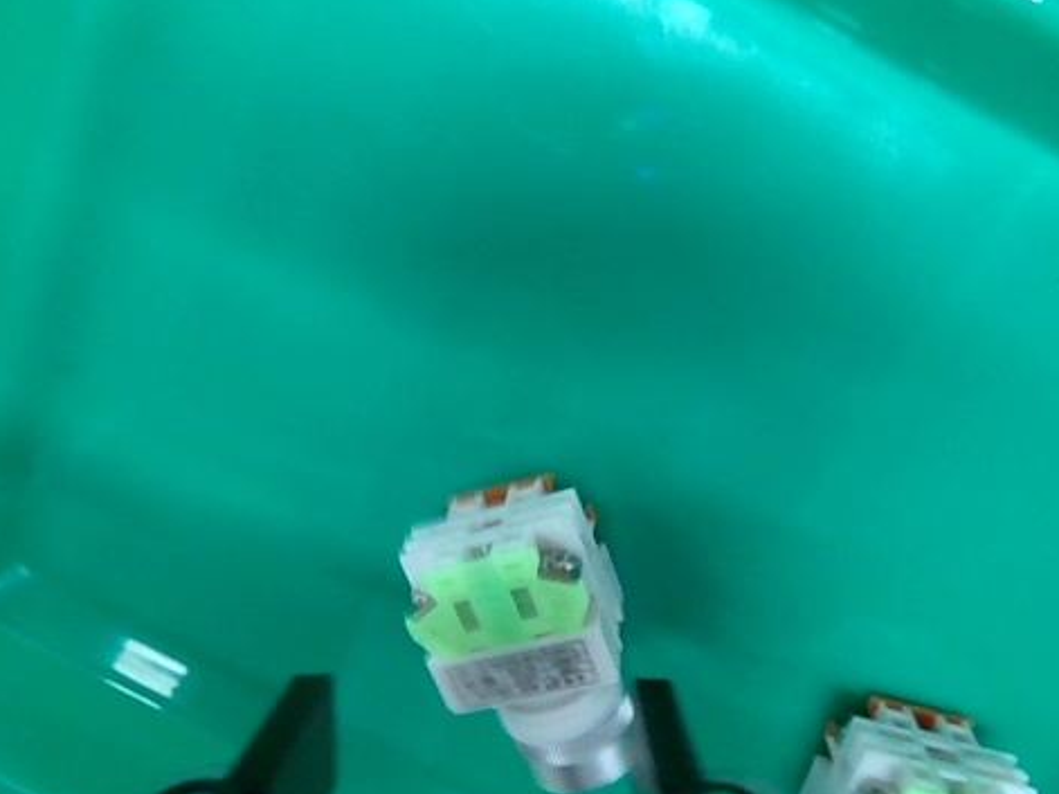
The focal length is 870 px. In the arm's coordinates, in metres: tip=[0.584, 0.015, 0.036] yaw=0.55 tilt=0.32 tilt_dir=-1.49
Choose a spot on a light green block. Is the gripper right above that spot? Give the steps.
Light green block: pixel (509, 635)
Spot straight below the gripper: (492, 680)
Offset right in the image ~ 0.004 m
Offset up in the image ~ 0.010 m
Image right, in the arm's axes = (cos(yaw), sin(yaw)) = (cos(0.55), sin(0.55)) = (0.853, 0.523)
Image up, in the arm's axes = (-sin(yaw), cos(yaw)) = (-0.523, 0.853)
Move = offset right * image right + offset up * image up = 0.004 * (0.853, 0.523) + 0.010 * (-0.523, 0.853) = (-0.002, 0.011) m
New position = tip + move = (0.584, 0.015) + (-0.002, 0.011) = (0.582, 0.026) m
Distance to move = sqrt((-0.002)**2 + 0.011**2) = 0.011 m
Lined up (within 0.02 m)? 0.011 < 0.02, so yes
